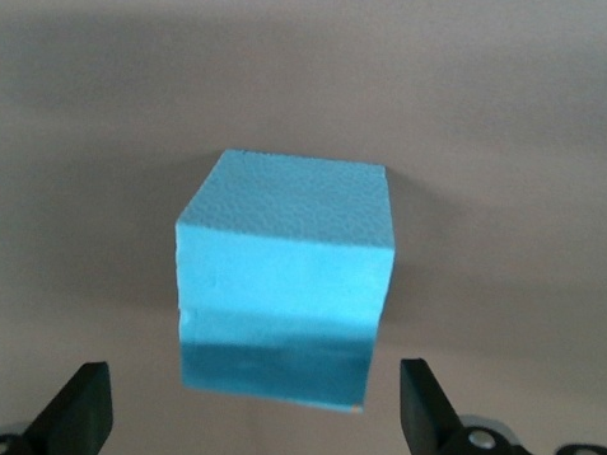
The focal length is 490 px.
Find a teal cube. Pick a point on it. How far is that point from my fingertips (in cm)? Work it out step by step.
Where the fingertips would meet: at (257, 366), depth ~ 16.4 cm
Teal cube: at (284, 237), depth ~ 12.5 cm
Forward = object depth - fingertip depth = 12.5 - 16.4 = -3.9 cm
Right of the fingertips ~ 1.0 cm
Down from the fingertips ~ -4.7 cm
Total distance = sqrt(forward**2 + right**2 + down**2) = sqrt((-3.9)**2 + 1.0**2 + (-4.7)**2) = 6.2 cm
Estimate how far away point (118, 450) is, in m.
0.27
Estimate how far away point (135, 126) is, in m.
0.18
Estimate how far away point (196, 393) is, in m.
0.24
